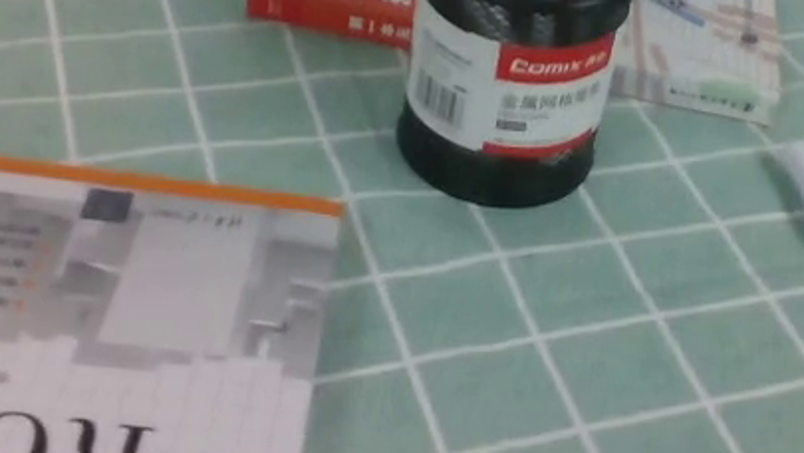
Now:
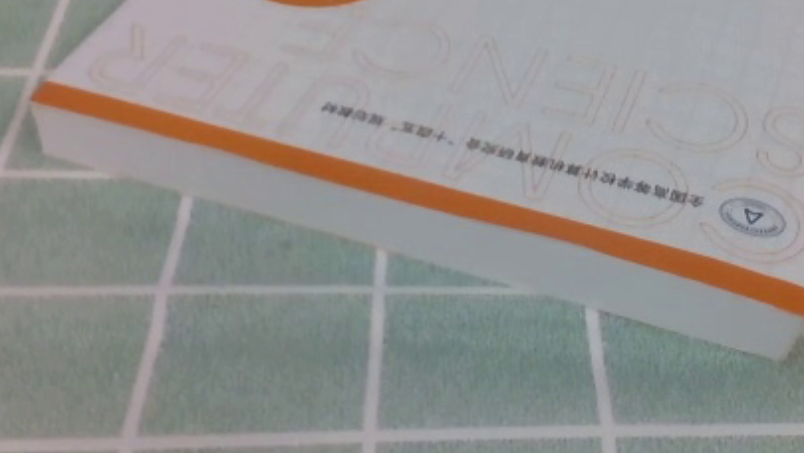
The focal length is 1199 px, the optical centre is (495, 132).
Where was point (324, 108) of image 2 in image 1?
out of view
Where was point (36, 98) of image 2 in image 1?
out of view
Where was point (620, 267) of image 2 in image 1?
out of view
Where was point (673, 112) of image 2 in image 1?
out of view
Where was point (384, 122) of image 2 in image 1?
out of view
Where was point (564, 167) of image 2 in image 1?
out of view
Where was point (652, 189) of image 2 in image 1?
out of view
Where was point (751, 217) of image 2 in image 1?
out of view
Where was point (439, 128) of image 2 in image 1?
out of view
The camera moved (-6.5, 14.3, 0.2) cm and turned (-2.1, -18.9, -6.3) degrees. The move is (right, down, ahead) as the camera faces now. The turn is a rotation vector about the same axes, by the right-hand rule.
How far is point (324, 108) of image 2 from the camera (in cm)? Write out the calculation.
Match in image 1: out of view, so can't triangulate
Estimated depth: about 29.9 cm
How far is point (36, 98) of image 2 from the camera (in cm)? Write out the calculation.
Match in image 1: out of view, so can't triangulate
Estimated depth: about 29.9 cm
